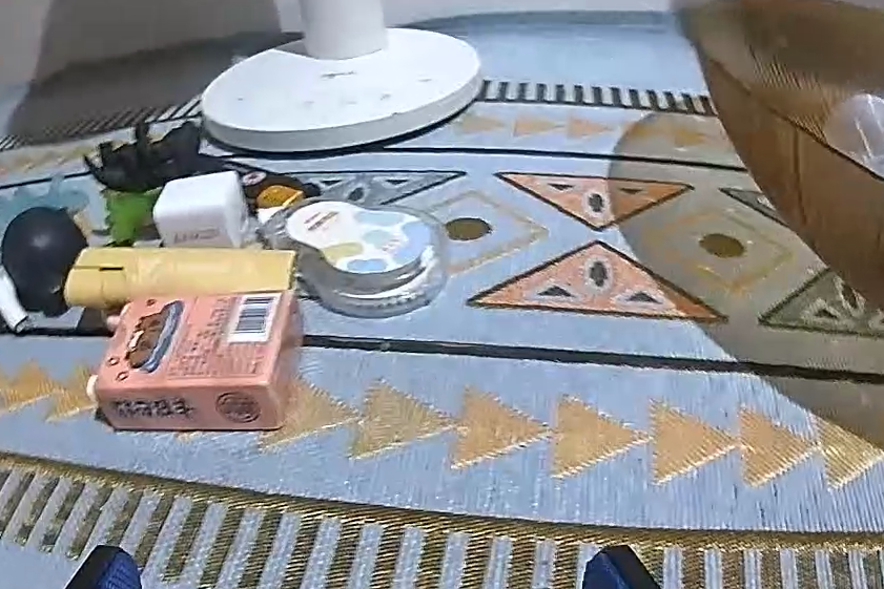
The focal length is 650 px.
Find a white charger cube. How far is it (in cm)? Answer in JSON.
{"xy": [201, 211], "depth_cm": 23.2}
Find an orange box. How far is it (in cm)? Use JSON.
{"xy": [194, 362], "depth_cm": 17.8}
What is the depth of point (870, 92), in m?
0.230
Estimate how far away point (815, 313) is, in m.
0.182
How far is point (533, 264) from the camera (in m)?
0.218
